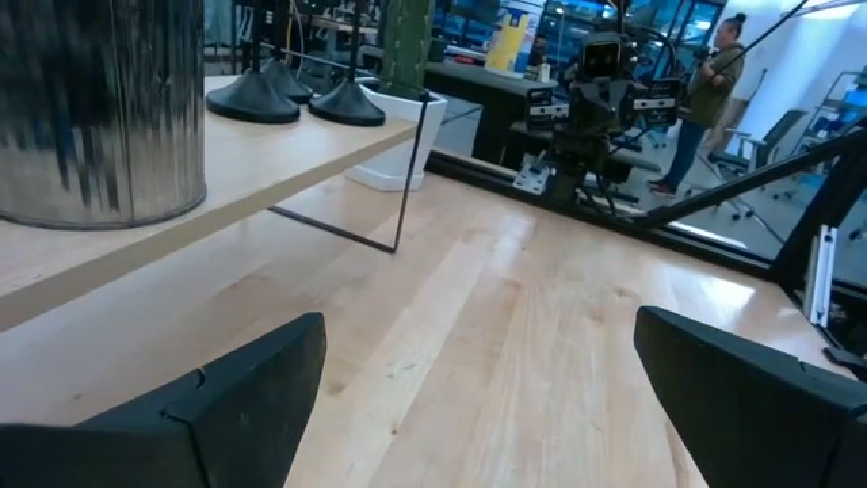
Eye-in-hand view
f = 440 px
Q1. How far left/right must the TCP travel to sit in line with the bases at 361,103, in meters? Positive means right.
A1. -0.077

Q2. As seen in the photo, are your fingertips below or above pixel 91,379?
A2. Above.

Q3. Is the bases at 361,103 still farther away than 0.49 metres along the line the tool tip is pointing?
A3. No.

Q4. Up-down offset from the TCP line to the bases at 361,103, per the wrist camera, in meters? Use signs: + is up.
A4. 0.044

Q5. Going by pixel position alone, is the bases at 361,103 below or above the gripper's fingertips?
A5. Above.

